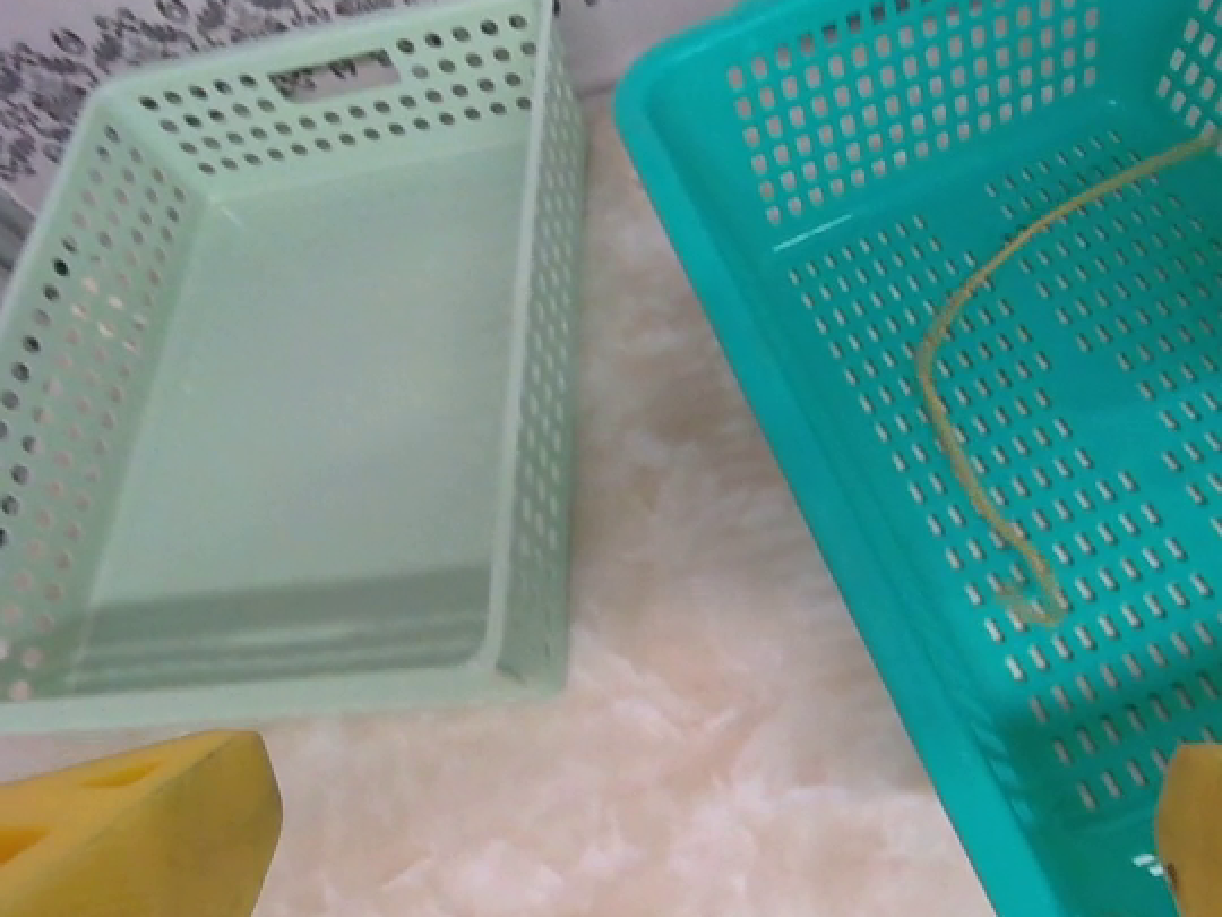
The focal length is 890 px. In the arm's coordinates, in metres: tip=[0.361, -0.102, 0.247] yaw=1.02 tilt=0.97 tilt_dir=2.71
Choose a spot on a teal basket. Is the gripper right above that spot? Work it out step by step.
Teal basket: at (1184, 383)
Spot straight below the gripper: (830, 896)
Offset right in the image: about 0.149 m
Offset up in the image: about 0.180 m
Image right, in the arm's axes = (cos(yaw), sin(yaw)) = (cos(1.02), sin(1.02)) = (0.523, 0.852)
Image up, in the arm's axes = (-sin(yaw), cos(yaw)) = (-0.852, 0.523)
Move = offset right * image right + offset up * image up = 0.149 * (0.523, 0.852) + 0.180 * (-0.852, 0.523) = (-0.075, 0.221) m
Target = tip + move = (0.361, -0.102) + (-0.075, 0.221) = (0.286, 0.119) m
Distance to move = sqrt((-0.075)^2 + 0.221^2) = 0.233 m
Lined up (within 0.02 m)? 0.233 >= 0.02, so no
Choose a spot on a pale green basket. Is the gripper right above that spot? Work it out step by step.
Pale green basket: at (288, 320)
Spot straight below the gripper: (830, 896)
Offset right in the image: about -0.267 m
Offset up in the image: about 0.270 m
Image right, in the arm's axes = (cos(yaw), sin(yaw)) = (cos(1.02), sin(1.02)) = (0.523, 0.852)
Image up, in the arm's axes = (-sin(yaw), cos(yaw)) = (-0.852, 0.523)
Move = offset right * image right + offset up * image up = -0.267 * (0.523, 0.852) + 0.270 * (-0.852, 0.523) = (-0.370, -0.086) m
Target = tip + move = (0.361, -0.102) + (-0.370, -0.086) = (-0.009, -0.188) m
Distance to move = sqrt((-0.370)^2 + (-0.086)^2) = 0.380 m
Lined up (within 0.02 m)? 0.380 >= 0.02, so no
